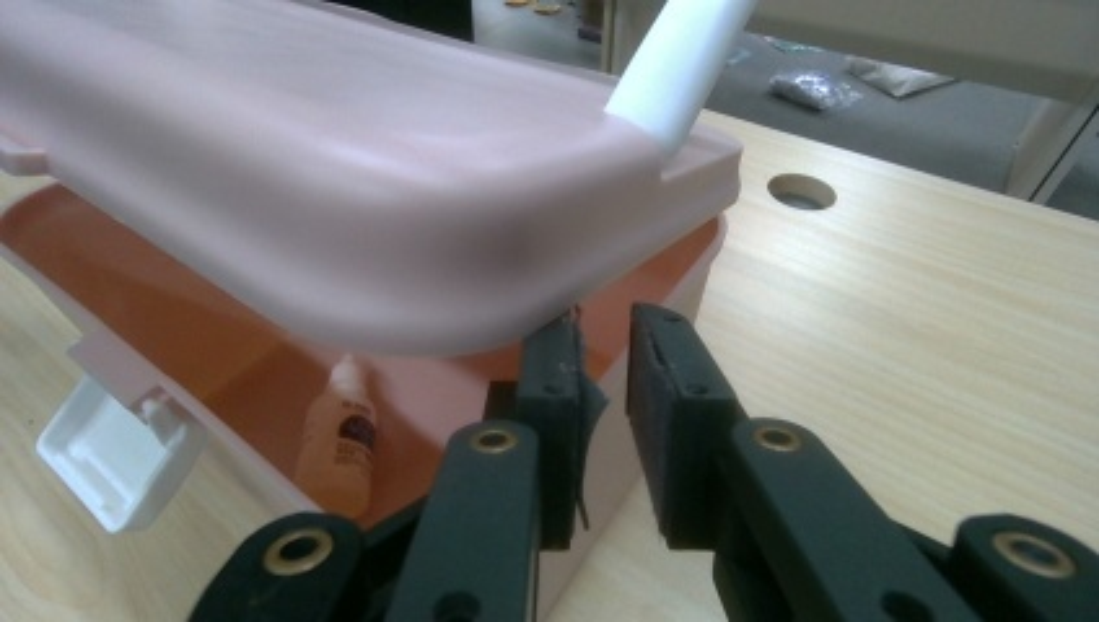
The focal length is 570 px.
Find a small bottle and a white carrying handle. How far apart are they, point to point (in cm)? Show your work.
Small bottle: pixel (333, 470), depth ≈ 23.2 cm
White carrying handle: pixel (657, 97), depth ≈ 11.9 cm
Difference in the image plane ≈ 15.8 cm
Depth difference = 23.2 - 11.9 = 11.3 cm
Total distance = √(difference in the image plane² + depth difference²) = √(15.8² + 11.3²) = 19.4 cm
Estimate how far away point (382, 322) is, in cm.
8.4
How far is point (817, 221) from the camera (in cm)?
39.8
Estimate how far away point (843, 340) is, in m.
0.318
